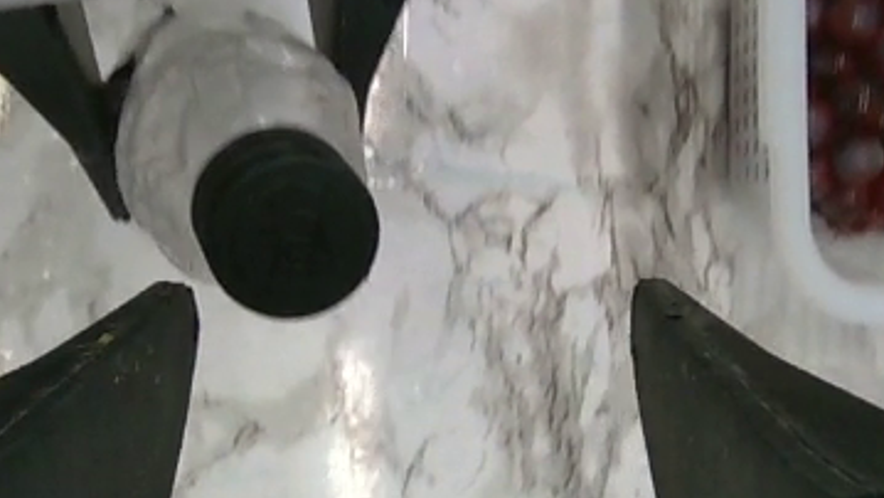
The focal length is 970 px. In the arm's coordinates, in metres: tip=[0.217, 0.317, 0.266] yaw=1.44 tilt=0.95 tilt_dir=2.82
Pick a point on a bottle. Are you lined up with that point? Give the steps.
Bottle: at (237, 149)
Going straight down, the gripper lands at: (282, 259)
Gap right in the image: about -0.026 m
Gap up in the image: about 0.026 m
Image right, in the arm's axes = (cos(yaw), sin(yaw)) = (cos(1.44), sin(1.44)) = (0.130, 0.991)
Image up, in the arm's axes = (-sin(yaw), cos(yaw)) = (-0.991, 0.130)
Move = gap right * image right + gap up * image up = -0.026 * (0.130, 0.991) + 0.026 * (-0.991, 0.130) = (-0.029, -0.022) m
New position = tip + move = (0.217, 0.317) + (-0.029, -0.022) = (0.188, 0.295) m
Distance to move = sqrt((-0.029)^2 + (-0.022)^2) = 0.036 m
Lined up (within 0.02 m)? 0.036 >= 0.02, so no
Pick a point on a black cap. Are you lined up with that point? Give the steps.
Black cap: at (281, 210)
Going straight down, the gripper lands at: (282, 259)
Gap right in the image: about -0.019 m
Gap up in the image: about 0.015 m
Image right, in the arm's axes = (cos(yaw), sin(yaw)) = (cos(1.44), sin(1.44)) = (0.130, 0.991)
Image up, in the arm's axes = (-sin(yaw), cos(yaw)) = (-0.991, 0.130)
Move = gap right * image right + gap up * image up = -0.019 * (0.130, 0.991) + 0.015 * (-0.991, 0.130) = (-0.017, -0.017) m
New position = tip + move = (0.217, 0.317) + (-0.017, -0.017) = (0.200, 0.300) m
Distance to move = sqrt((-0.017)^2 + (-0.017)^2) = 0.024 m
Lined up (within 0.02 m)? 0.024 >= 0.02, so no
